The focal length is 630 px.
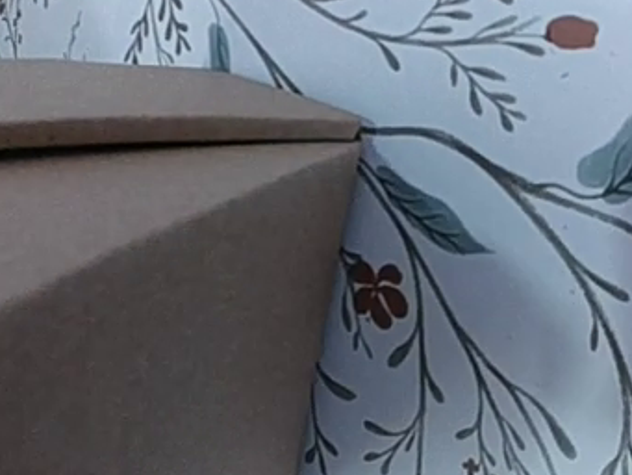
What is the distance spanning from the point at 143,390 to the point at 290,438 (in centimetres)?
7.8

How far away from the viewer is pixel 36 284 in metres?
0.049

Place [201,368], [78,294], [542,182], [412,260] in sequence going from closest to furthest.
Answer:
1. [78,294]
2. [201,368]
3. [542,182]
4. [412,260]

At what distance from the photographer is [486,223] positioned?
0.380ft

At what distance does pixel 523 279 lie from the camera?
0.368 ft

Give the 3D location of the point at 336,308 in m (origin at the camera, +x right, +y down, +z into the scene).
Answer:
(0.005, 0.016, 0.144)

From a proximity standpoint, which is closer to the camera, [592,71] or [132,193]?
[132,193]

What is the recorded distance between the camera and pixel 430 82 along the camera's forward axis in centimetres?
12.0

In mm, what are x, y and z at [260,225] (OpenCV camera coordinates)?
(-8, -2, 91)

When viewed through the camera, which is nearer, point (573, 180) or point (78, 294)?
point (78, 294)

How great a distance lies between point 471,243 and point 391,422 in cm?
4.7

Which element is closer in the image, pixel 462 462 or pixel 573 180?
pixel 573 180

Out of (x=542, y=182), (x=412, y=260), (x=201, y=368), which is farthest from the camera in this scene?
(x=412, y=260)

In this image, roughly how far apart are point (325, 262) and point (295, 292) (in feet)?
0.057

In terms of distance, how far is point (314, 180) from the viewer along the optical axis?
110 mm

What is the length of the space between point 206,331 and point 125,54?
0.133 m

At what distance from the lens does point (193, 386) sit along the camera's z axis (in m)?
0.084

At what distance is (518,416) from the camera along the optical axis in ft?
0.382

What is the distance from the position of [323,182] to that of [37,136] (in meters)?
0.055

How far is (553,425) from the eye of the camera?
0.365ft

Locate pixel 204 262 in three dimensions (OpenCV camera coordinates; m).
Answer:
(-0.014, 0.003, 0.077)

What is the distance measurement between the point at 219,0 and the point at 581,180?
0.103 meters

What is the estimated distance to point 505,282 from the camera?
0.115 metres
